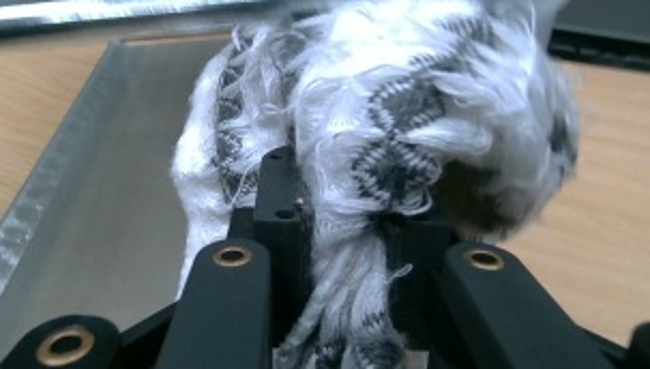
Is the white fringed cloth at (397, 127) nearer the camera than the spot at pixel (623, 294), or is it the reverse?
white fringed cloth at (397, 127)
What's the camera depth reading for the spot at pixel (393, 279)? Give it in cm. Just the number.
8.1
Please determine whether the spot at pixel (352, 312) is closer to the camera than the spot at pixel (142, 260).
yes
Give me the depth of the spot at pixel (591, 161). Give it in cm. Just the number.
36.2
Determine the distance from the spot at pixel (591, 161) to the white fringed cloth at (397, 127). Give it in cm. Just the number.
33.9
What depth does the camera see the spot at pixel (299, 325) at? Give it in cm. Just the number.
8.3
